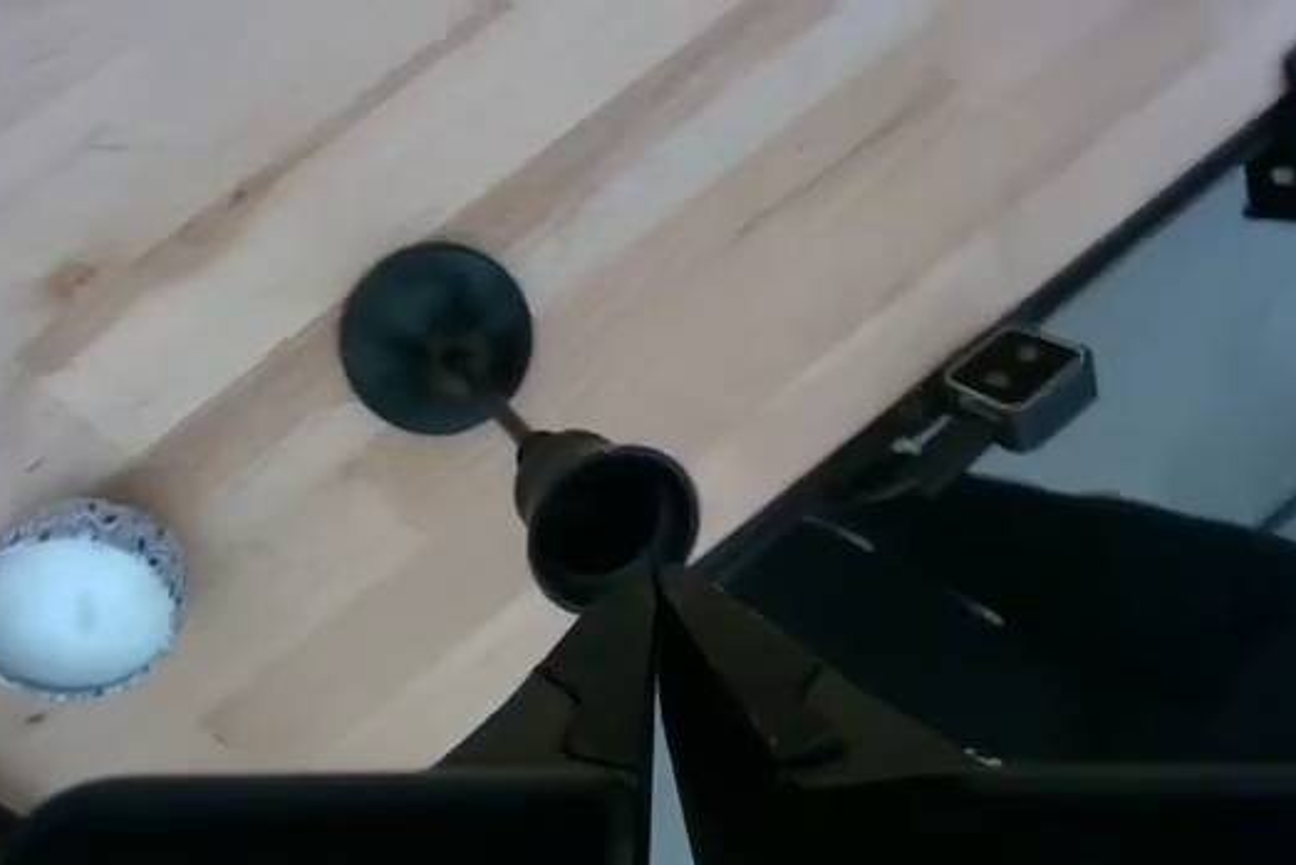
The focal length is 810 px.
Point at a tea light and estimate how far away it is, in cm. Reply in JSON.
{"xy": [73, 598], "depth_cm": 24.5}
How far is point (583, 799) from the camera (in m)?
0.035
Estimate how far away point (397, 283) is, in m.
0.272
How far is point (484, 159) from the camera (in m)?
0.273
